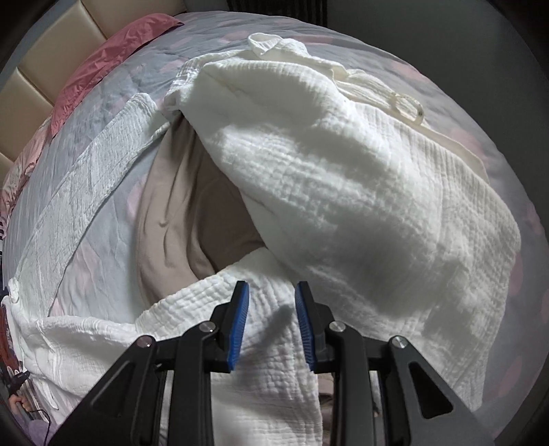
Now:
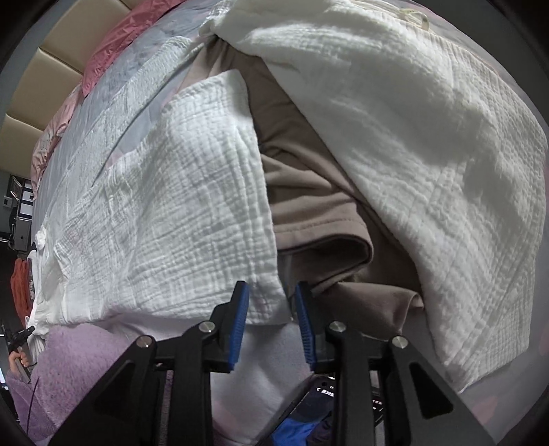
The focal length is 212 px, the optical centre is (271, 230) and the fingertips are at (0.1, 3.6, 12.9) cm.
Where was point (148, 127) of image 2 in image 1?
[116, 226]
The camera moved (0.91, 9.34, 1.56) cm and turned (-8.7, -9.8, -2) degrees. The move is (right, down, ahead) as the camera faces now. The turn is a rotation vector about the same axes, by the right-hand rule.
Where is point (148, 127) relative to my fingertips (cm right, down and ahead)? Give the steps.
In image 1: (116, 226)
Lens distortion: too large to triangulate
Depth ≈ 22.0 cm
Right of the camera ≈ -16.3 cm
Down from the camera ≈ -13.8 cm
Offset = (right, down, depth) - fingertips = (-16.3, -13.8, 22.0) - (0.1, 3.6, 12.9) = (-16.4, -17.4, 9.1) cm
Would the fingertips close on that exact spot? no
